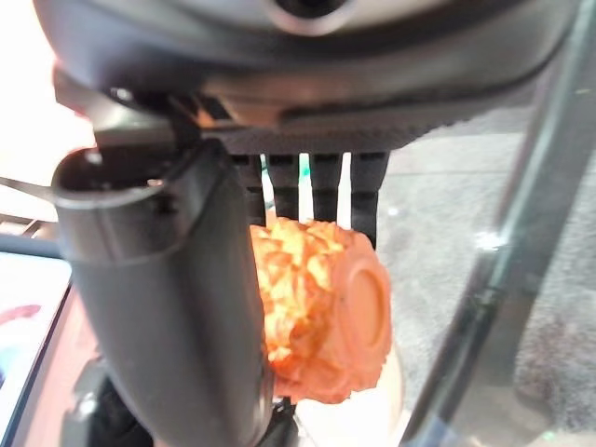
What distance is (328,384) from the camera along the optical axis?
0.304ft

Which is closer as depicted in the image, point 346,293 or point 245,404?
point 245,404

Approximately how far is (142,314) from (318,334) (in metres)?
0.06

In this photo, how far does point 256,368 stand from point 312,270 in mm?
39

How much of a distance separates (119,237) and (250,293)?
0.03m

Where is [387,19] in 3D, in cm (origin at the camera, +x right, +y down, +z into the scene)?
(1.3, -3.1, 4.0)

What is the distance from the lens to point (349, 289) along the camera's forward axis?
9.7 centimetres

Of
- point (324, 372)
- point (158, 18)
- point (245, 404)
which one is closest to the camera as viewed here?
point (158, 18)

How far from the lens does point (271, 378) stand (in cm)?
8.3

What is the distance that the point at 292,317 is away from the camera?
0.09m

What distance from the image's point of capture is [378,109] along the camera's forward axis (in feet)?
0.17

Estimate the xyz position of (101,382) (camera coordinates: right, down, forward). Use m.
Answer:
(-0.080, 0.061, 0.117)

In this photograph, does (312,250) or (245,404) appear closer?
(245,404)

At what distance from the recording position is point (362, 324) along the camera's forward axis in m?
0.10

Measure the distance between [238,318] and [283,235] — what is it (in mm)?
58

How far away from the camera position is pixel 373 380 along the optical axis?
10.5cm

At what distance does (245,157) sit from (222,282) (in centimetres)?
6.6

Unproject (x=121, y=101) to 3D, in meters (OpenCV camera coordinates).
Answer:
(-0.029, -0.022, 0.047)

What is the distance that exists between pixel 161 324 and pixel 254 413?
3.8 cm

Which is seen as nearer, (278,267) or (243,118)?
(243,118)

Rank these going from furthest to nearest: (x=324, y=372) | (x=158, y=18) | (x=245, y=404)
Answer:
1. (x=324, y=372)
2. (x=245, y=404)
3. (x=158, y=18)

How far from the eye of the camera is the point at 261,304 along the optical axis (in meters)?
0.07

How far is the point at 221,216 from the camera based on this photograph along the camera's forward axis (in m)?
0.05
